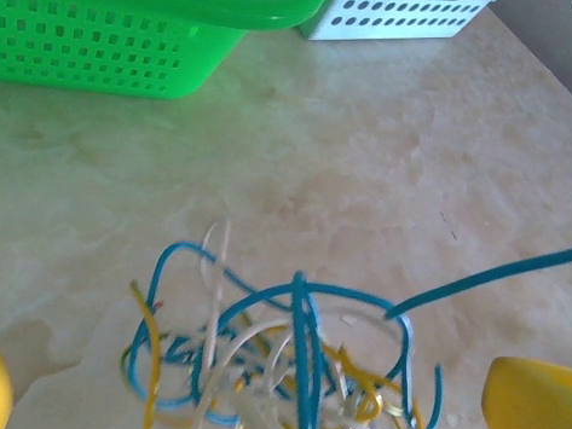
Please verify whether the lens is less than 20 cm from the spot at pixel (466, 9).
[a] Yes
[b] No
b
When you look at this picture and think about how far things are from the camera, which would you say is nearer, the spot at pixel (180, 191) or the spot at pixel (463, 163)?
[a] the spot at pixel (463, 163)
[b] the spot at pixel (180, 191)
b
I want to know how far the spot at pixel (547, 394) is from the camera.
[a] 8 cm
[b] 17 cm
a
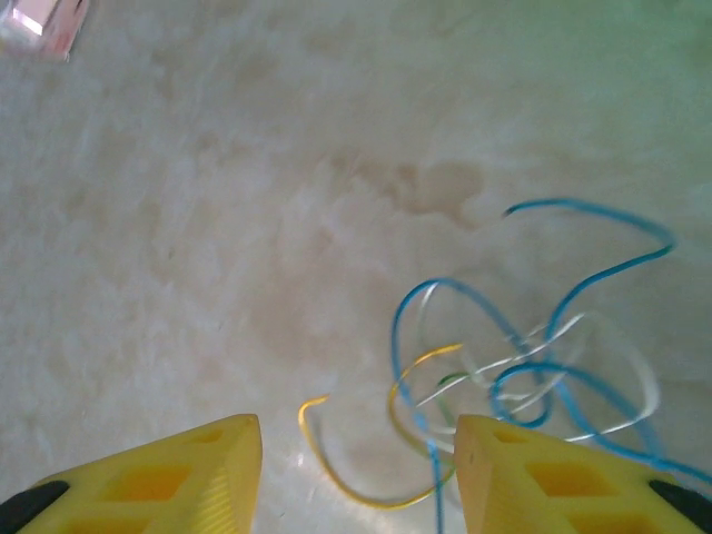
Please verify whether the lens is less than 44 cm from the spot at pixel (234, 259).
[a] Yes
[b] No
a
When you look at this picture and think about how far things are from the camera, which would you say is nearer, the spot at pixel (344, 498) or the spot at pixel (266, 30)?
[a] the spot at pixel (344, 498)
[b] the spot at pixel (266, 30)
a
I want to know how far the spot at pixel (695, 488) is from the camera.
[a] 21 cm
[b] 13 cm
b
